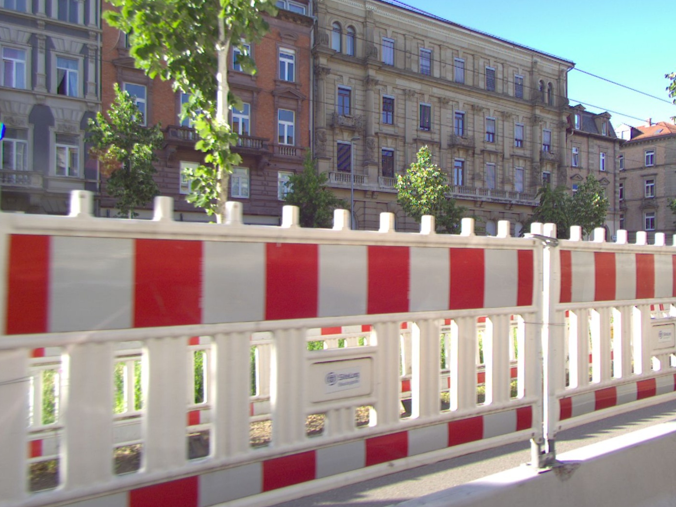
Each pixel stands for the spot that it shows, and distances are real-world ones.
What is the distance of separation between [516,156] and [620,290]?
4091cm

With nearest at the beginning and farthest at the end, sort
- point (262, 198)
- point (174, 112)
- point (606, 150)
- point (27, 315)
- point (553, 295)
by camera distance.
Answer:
point (553, 295) < point (27, 315) < point (174, 112) < point (262, 198) < point (606, 150)

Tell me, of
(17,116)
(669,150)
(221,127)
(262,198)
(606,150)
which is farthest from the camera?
(669,150)

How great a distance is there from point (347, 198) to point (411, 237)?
6080 mm

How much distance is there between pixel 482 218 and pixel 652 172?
3179cm

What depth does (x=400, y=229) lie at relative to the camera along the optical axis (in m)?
34.5

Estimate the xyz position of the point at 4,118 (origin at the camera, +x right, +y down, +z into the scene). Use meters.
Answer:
(-16.13, -6.32, 23.92)

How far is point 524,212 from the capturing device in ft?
133

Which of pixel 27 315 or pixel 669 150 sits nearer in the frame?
pixel 27 315

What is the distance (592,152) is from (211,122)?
48806mm

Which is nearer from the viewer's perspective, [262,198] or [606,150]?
[262,198]

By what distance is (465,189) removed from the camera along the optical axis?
120ft

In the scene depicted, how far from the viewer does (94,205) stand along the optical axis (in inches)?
1012

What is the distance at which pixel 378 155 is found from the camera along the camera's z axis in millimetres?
33748

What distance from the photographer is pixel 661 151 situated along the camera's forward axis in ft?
180

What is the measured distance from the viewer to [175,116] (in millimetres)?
4740

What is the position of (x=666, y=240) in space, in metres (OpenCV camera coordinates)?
(38.58, -1.43, 54.31)

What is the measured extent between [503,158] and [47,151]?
32.2 m

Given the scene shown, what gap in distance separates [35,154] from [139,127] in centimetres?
1496

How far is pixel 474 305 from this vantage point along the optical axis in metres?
2.03

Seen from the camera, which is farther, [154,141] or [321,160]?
[321,160]

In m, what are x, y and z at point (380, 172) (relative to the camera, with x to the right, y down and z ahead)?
(3.49, -6.22, 38.21)

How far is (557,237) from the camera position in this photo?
3461cm
